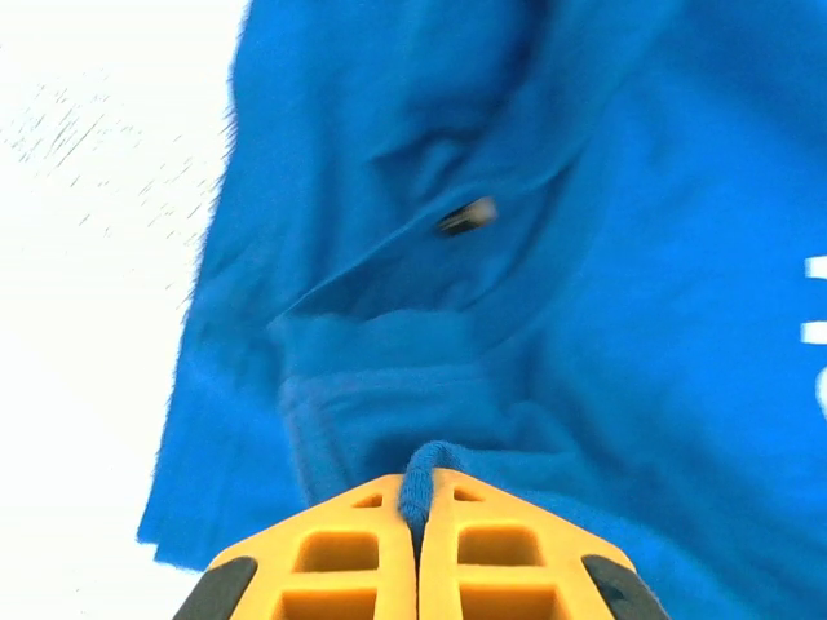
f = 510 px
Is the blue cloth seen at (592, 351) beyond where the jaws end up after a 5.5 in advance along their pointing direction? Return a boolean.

False

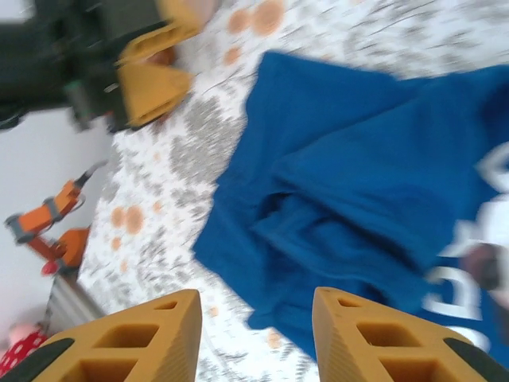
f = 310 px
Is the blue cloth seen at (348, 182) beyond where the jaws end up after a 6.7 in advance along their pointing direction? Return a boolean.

False

